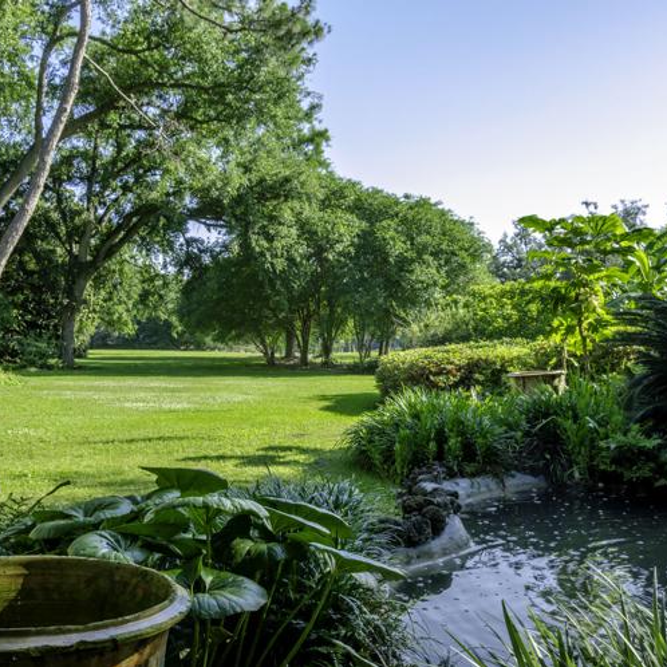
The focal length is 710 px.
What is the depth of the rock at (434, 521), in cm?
492.6
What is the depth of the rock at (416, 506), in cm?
515.6
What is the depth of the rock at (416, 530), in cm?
475.0
